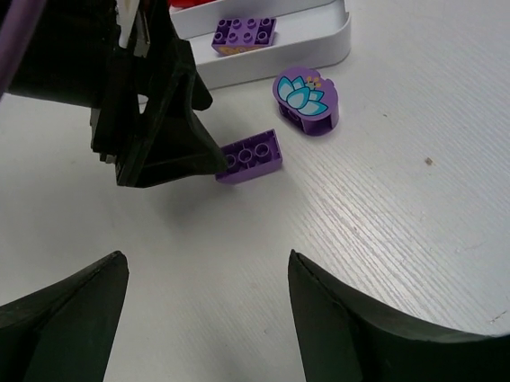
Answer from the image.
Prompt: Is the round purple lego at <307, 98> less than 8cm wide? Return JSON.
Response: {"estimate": true}

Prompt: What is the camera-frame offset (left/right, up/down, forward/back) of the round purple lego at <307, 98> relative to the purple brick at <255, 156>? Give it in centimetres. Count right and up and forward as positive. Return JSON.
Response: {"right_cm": 4.4, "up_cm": 4.7, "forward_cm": -2.2}

